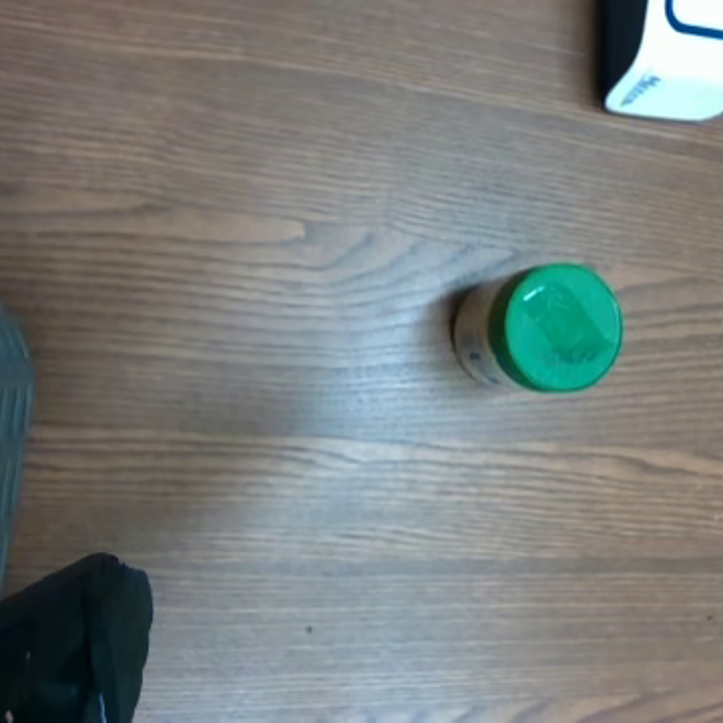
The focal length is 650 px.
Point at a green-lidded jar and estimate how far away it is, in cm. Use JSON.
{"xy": [541, 318], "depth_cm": 32.1}
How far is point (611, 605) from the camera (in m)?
0.428
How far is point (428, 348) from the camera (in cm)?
39.4
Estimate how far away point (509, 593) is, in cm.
40.9
